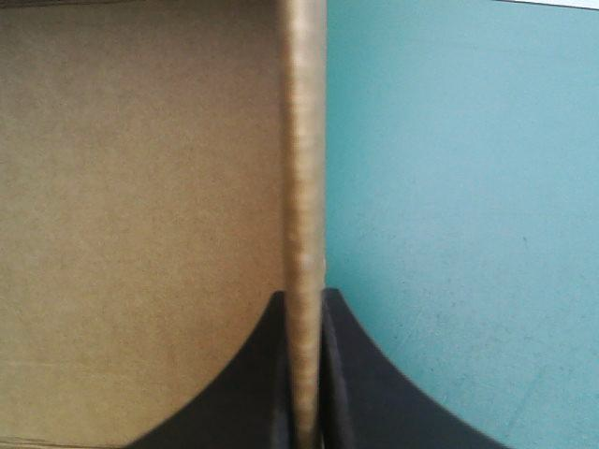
Has the point at (474, 325) got more than 10 centimeters of space between it and the camera?
yes

Tell me the distance from the viewpoint to the point at (567, 422). [centimetres]
approx. 29.6 centimeters

How far from the camera would you say the point at (354, 83) is, in centimetres?
approx. 41.5 centimeters

Can you estimate how far the point at (347, 158) is from the point at (380, 118), in centimetres?
approx. 4.6 centimeters

I'd like the distance from the camera to the point at (380, 118). [centimetres]
approx. 39.8 centimeters

How much distance lies between the point at (354, 83) and the point at (562, 245), point to point, in centimetres?
approx. 21.2 centimeters

Say the depth of the point at (562, 245). [centimetres]
approx. 33.5 centimeters

